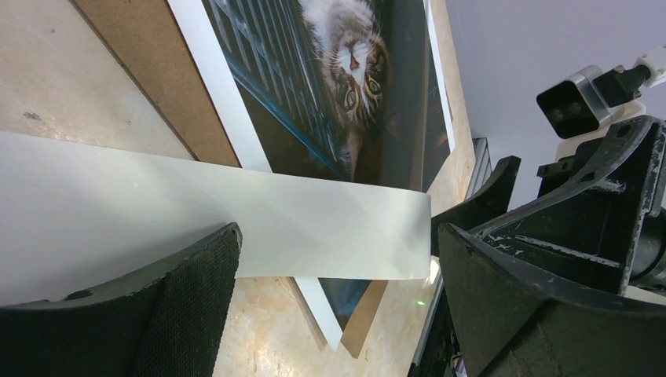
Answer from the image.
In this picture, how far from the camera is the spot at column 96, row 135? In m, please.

It's 0.108 metres away.

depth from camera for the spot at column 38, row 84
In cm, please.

9.7 centimetres.

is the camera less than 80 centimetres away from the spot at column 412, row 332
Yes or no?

Yes

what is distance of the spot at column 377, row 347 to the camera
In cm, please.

The depth is 26.5 centimetres.

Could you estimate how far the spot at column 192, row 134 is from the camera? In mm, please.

It's roughly 136 millimetres from the lens.

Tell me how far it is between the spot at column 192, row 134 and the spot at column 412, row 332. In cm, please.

Approximately 27.8 centimetres.

